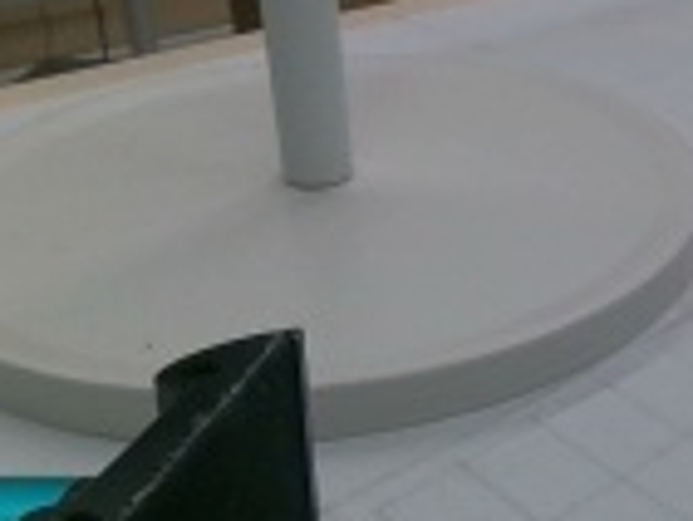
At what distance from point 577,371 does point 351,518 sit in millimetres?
63

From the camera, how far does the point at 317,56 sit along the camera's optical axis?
0.284m

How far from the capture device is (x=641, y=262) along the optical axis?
9.68 inches

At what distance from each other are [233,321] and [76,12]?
2172 millimetres

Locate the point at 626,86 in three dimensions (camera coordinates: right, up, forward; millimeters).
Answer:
(103, 65, 388)

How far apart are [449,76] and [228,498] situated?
0.296m

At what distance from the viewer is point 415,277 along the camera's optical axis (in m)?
0.251

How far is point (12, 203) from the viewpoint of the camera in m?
0.309

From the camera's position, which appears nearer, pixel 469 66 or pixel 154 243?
pixel 154 243

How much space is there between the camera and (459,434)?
0.700ft

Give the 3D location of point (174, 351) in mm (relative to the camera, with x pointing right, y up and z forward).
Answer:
(-34, -19, 234)

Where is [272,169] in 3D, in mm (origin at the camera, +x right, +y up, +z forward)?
(-19, 25, 314)

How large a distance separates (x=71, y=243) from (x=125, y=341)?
0.055 meters

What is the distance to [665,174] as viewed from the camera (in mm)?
289

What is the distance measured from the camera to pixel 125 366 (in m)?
0.231

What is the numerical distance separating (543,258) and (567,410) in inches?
1.94

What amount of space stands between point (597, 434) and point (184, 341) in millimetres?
89

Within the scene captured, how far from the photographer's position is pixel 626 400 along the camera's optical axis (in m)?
0.217

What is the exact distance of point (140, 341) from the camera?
23.9 centimetres
